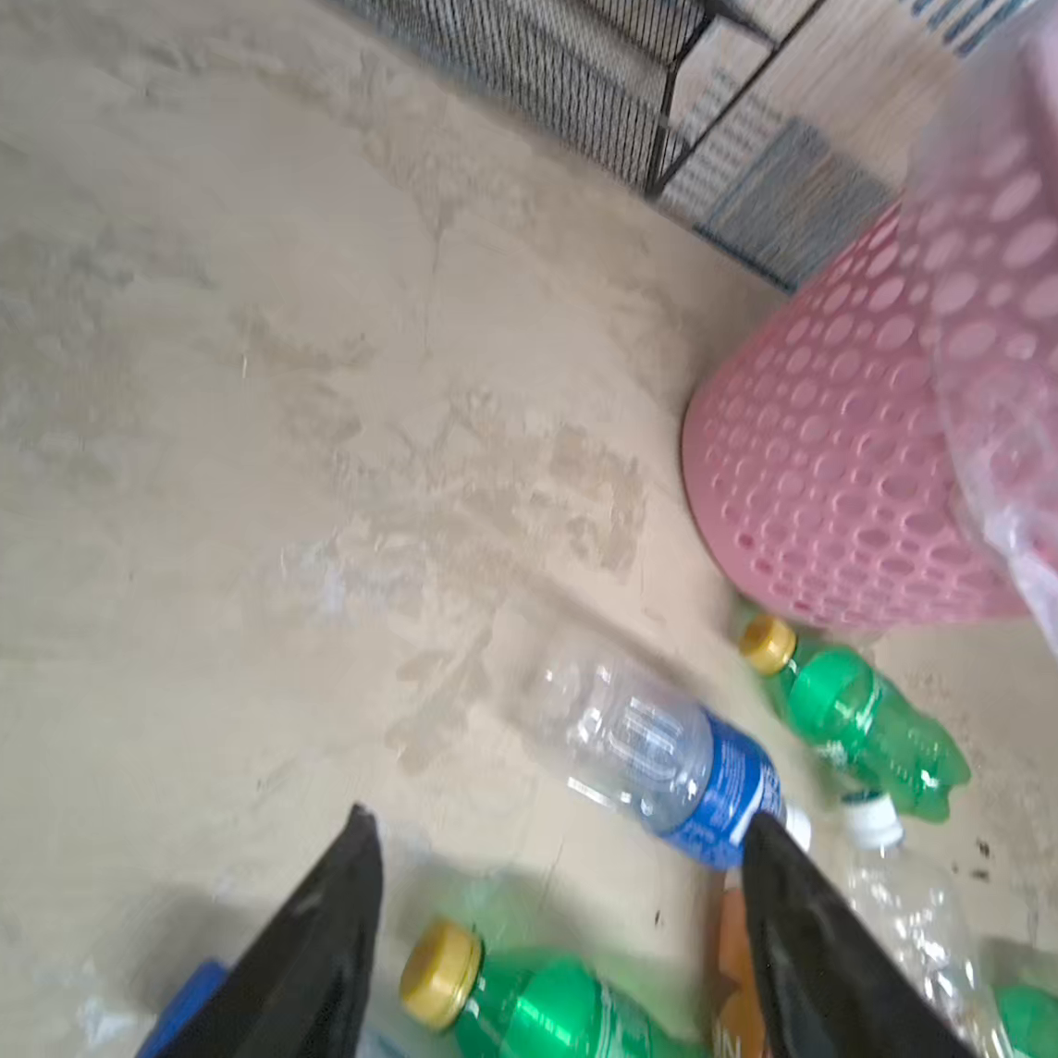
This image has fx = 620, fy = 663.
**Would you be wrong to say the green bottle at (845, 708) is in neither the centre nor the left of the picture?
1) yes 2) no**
2) no

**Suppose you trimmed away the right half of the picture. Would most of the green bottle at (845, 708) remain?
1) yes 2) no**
2) no

